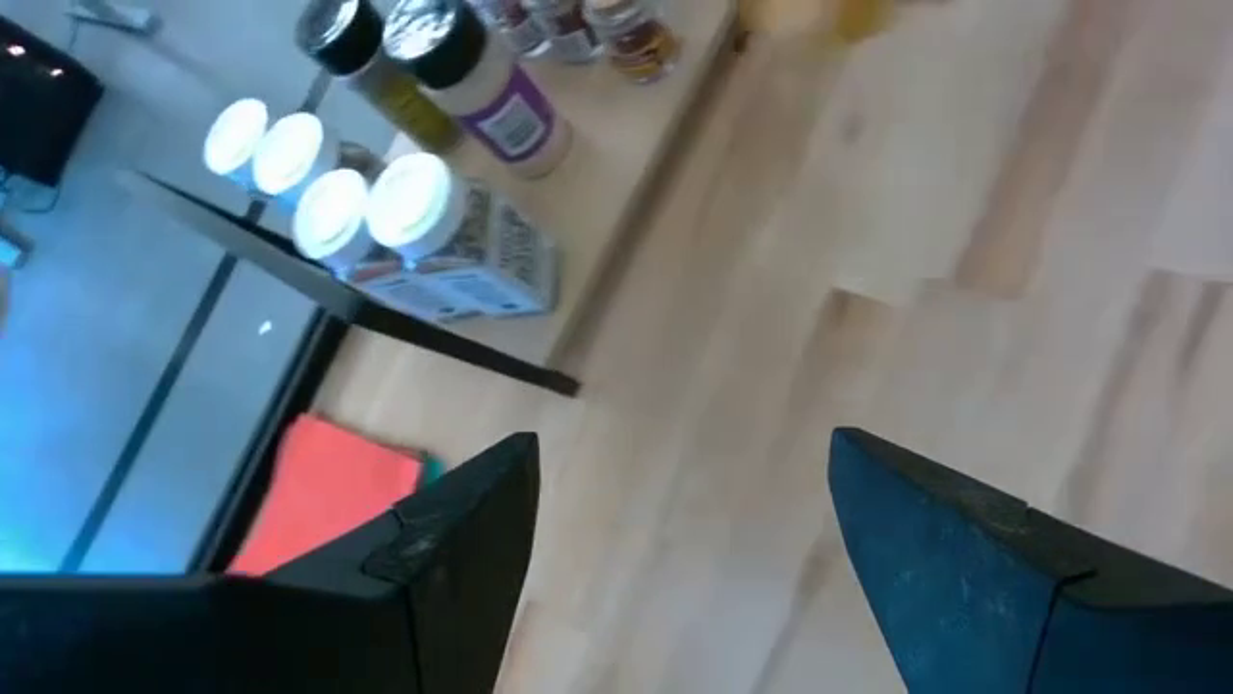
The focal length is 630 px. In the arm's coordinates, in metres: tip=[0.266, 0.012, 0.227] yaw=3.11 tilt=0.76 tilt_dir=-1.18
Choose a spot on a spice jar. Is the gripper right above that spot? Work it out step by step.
Spice jar: pixel (640, 39)
Spot straight below the gripper: (811, 529)
Error right in the picture ≈ -0.057 m
Error up in the picture ≈ 0.254 m
Picture right, in the arm's axes = (cos(yaw), sin(yaw)) = (cos(3.11), sin(3.11)) = (-1.000, 0.032)
Picture up, in the arm's axes = (-sin(yaw), cos(yaw)) = (-0.032, -1.000)
Move = error right × picture right + error up × picture up = -0.057 × (-1.000, 0.032) + 0.254 × (-0.032, -1.000) = (0.049, -0.256) m
Goal = tip + move = (0.266, 0.012) + (0.049, -0.256) = (0.315, -0.244) m
Length of the move = √(0.049² + (-0.256)²) = 0.261 m
Lined up (within 0.02 m)? 0.261 ≥ 0.02, so no
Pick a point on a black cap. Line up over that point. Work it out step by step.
Black cap: pixel (451, 41)
Spot straight below the gripper: (811, 529)
Error right in the picture ≈ -0.124 m
Error up in the picture ≈ 0.211 m
Picture right, in the arm's axes = (cos(yaw), sin(yaw)) = (cos(3.11), sin(3.11)) = (-1.000, 0.032)
Picture up, in the arm's axes = (-sin(yaw), cos(yaw)) = (-0.032, -1.000)
Move = error right × picture right + error up × picture up = -0.124 × (-1.000, 0.032) + 0.211 × (-0.032, -1.000) = (0.117, -0.215) m
Goal = tip + move = (0.266, 0.012) + (0.117, -0.215) = (0.383, -0.203) m
Length of the move = √(0.117² + (-0.215)²) = 0.245 m
Lined up to begin with (within 0.02 m)? 0.245 ≥ 0.02, so no
